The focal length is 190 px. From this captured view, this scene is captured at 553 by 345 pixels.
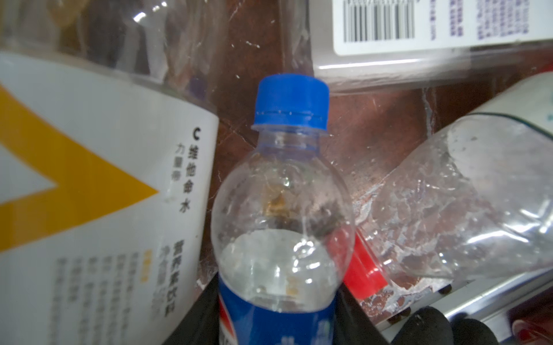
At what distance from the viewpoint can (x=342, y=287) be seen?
0.253 ft

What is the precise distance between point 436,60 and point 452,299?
0.149 meters

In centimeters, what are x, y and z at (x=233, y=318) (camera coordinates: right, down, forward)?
(-1.5, 4.9, 6.9)

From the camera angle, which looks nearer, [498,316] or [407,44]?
[407,44]

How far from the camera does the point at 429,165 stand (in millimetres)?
87

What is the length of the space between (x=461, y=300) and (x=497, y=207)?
0.106 metres

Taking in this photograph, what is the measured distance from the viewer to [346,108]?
0.374 ft

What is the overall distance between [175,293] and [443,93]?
167 mm

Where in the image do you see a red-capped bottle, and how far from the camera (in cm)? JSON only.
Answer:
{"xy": [363, 269], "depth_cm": 9.4}

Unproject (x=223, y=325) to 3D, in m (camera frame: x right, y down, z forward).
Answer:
(-0.019, 0.054, 0.073)

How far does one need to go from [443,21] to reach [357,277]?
107 millimetres

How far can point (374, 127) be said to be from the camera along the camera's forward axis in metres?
0.116

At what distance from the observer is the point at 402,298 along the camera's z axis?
5.13 inches

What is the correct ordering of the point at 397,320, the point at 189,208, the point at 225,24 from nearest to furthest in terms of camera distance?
the point at 189,208 → the point at 225,24 → the point at 397,320

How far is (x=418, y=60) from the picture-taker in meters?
0.076

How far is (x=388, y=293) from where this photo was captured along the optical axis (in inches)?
5.10

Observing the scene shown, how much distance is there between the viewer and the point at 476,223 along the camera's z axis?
7.4 cm

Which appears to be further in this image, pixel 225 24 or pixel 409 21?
pixel 225 24

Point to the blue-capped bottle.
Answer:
[281, 209]
